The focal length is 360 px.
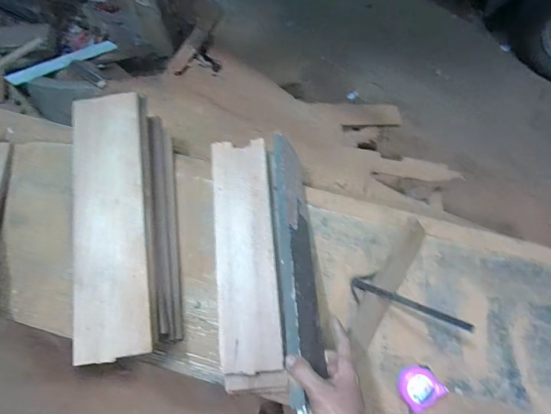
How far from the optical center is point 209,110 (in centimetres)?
93.3

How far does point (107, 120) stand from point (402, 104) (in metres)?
1.438

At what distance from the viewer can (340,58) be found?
5.539 ft

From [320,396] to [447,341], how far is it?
0.347 m

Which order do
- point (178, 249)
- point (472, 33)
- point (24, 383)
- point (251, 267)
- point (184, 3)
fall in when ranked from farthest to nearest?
point (472, 33), point (24, 383), point (184, 3), point (178, 249), point (251, 267)

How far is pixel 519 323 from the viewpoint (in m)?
0.666

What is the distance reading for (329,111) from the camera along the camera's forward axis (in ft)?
3.432

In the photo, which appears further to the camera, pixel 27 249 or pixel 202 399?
pixel 202 399

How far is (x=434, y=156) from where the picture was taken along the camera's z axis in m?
1.700

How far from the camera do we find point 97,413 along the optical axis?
1342 mm

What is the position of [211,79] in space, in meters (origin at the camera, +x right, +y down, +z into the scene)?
(-0.174, -0.347, 0.966)

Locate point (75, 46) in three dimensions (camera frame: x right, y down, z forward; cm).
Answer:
(-83.5, -67.0, 148.6)

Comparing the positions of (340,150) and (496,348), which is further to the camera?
(340,150)

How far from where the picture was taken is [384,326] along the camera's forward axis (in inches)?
26.76

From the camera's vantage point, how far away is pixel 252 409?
121.0 cm

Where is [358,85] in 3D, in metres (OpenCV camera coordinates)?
(0.402, -0.587, 1.725)

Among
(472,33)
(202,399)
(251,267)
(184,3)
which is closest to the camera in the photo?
(251,267)

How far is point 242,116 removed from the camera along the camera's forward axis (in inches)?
37.42

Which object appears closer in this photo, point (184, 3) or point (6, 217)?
point (6, 217)

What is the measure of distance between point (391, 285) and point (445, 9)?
4.771 ft

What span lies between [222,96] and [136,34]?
40.02 inches

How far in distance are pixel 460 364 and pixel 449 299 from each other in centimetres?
11.5

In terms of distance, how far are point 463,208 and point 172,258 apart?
54.71 inches
